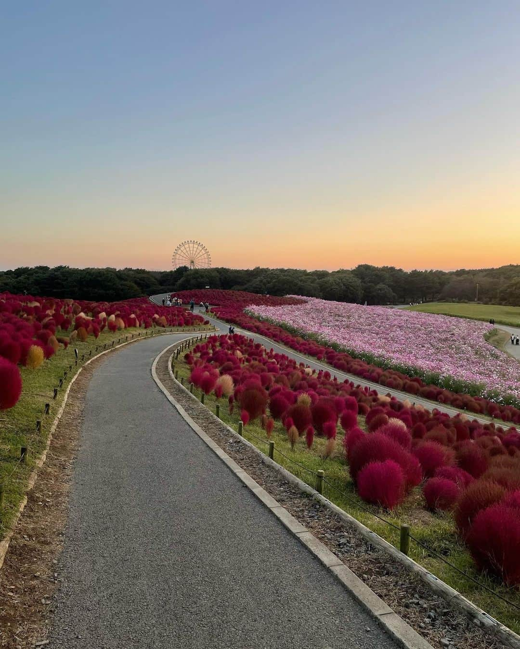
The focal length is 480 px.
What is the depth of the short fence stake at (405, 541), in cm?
586.7
